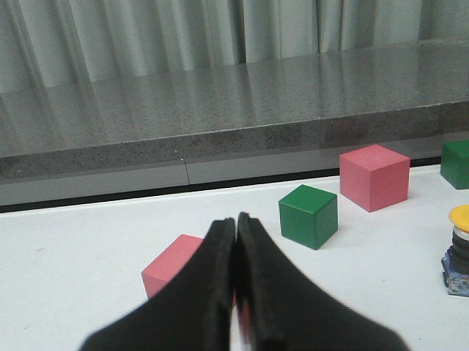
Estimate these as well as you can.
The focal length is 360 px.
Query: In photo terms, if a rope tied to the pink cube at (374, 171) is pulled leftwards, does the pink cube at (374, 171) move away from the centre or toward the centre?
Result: toward the centre
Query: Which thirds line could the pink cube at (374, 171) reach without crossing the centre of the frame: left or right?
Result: right
